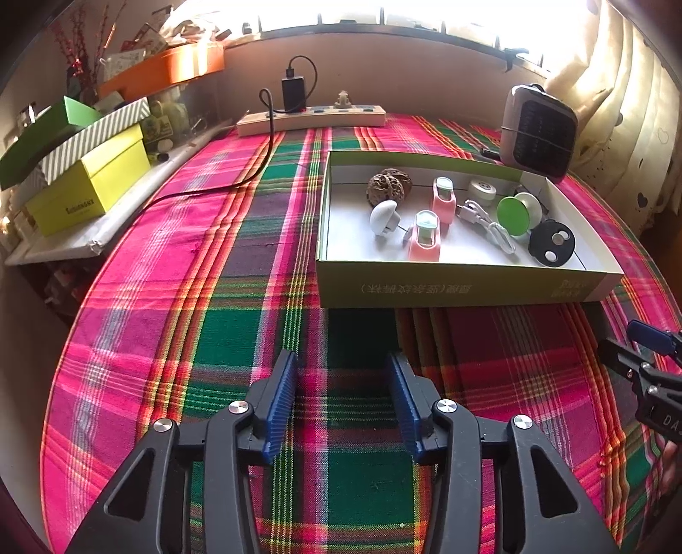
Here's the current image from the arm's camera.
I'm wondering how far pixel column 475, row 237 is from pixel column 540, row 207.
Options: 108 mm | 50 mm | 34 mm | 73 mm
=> 73 mm
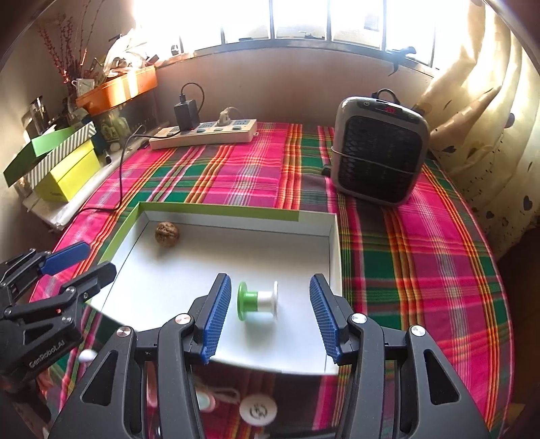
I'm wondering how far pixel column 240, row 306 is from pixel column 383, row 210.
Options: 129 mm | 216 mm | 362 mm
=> 216 mm
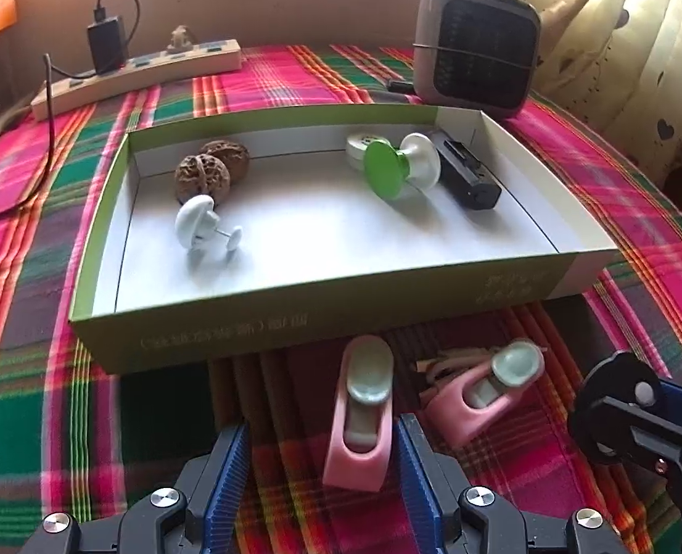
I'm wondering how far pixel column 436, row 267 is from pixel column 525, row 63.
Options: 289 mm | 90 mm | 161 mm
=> 289 mm
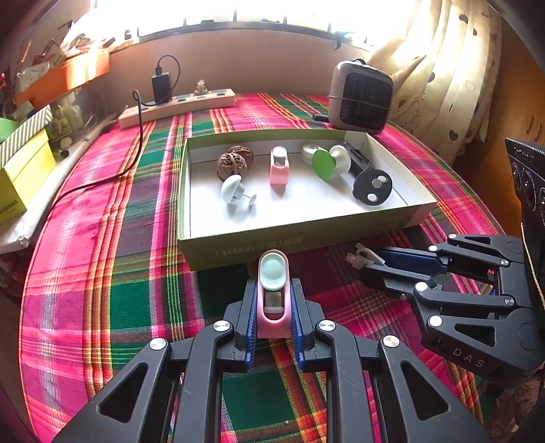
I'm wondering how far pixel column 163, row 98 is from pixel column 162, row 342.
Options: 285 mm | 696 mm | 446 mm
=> 446 mm
